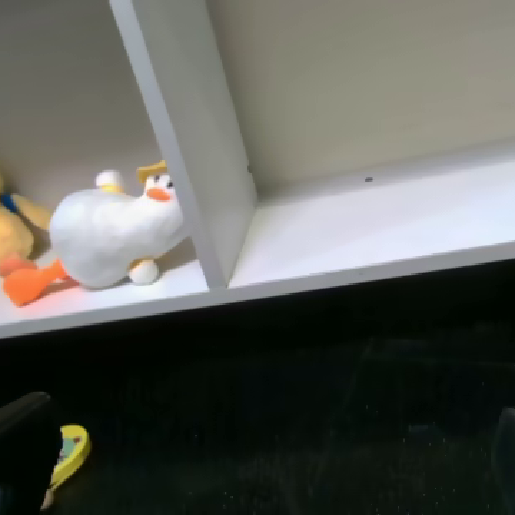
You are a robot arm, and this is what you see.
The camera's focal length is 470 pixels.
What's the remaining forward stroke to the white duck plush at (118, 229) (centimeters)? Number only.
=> 23.5
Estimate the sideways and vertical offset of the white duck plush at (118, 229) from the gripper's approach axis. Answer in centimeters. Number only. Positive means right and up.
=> -12.4, -6.7
